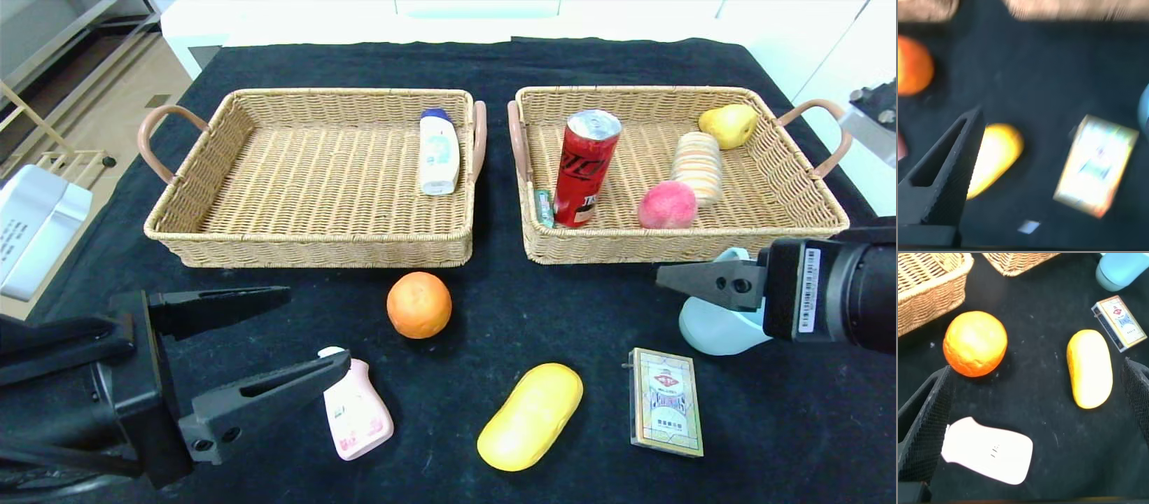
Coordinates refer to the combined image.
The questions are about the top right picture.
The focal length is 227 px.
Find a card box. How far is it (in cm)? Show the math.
Location: (1097, 166)
Opposite edges: (1068, 155), (1122, 176)
Size in the image = sqrt((1122 - 1068)^2 + (176 - 155)^2) = 58 px
Real size: about 6.5 cm
Depth = focal length * real size / size in the image = 227 * 6.5 / 58 = 25.4 cm
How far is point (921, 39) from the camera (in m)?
0.327
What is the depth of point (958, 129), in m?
0.106
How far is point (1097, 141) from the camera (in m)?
0.256
